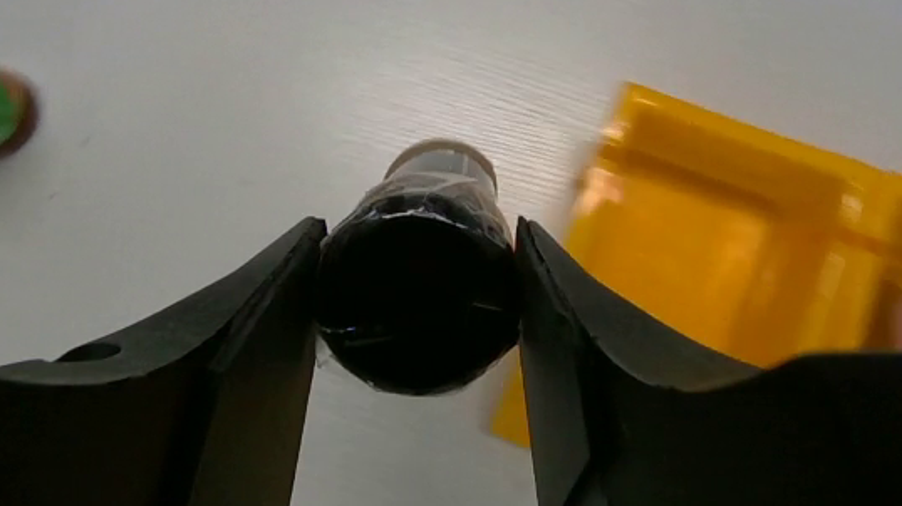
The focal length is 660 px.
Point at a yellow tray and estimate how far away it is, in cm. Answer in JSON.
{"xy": [763, 243], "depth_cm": 35.9}
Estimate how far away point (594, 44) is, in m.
0.382
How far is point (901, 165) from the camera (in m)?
0.364
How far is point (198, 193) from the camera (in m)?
0.381
